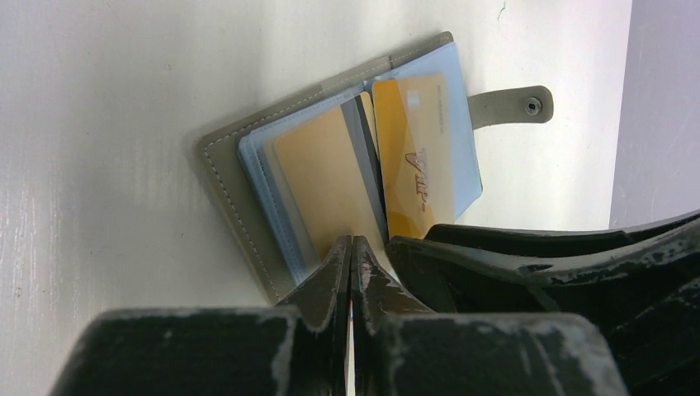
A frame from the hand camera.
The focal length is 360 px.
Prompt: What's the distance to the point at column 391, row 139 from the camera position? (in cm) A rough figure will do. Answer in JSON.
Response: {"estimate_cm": 16}

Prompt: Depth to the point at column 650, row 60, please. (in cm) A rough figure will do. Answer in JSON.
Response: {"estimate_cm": 52}

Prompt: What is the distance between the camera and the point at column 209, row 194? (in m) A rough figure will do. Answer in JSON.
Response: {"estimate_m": 0.12}

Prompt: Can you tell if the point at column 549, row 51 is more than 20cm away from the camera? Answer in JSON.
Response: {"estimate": true}

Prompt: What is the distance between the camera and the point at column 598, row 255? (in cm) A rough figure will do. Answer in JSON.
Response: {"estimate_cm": 10}

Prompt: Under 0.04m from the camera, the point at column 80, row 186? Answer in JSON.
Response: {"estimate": false}

